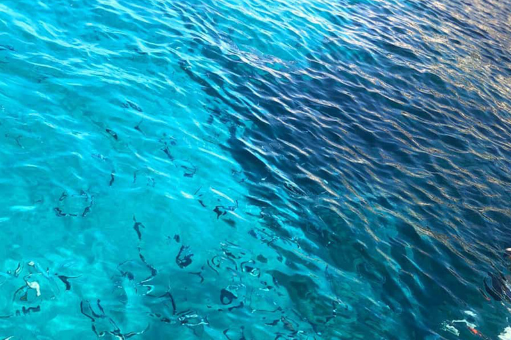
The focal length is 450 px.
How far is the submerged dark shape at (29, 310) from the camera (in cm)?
644.9
